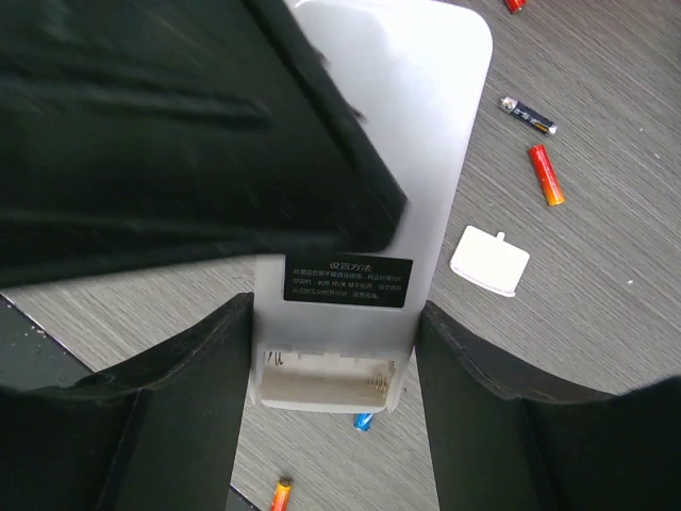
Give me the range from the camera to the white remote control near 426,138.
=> Around 0.105m.
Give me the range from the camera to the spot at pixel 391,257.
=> Around 0.120m.
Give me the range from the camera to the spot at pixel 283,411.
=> Around 0.290m.
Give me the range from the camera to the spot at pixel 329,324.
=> Around 0.128m.
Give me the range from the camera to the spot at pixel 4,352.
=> Around 0.288m.
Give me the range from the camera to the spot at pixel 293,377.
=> Around 0.139m.
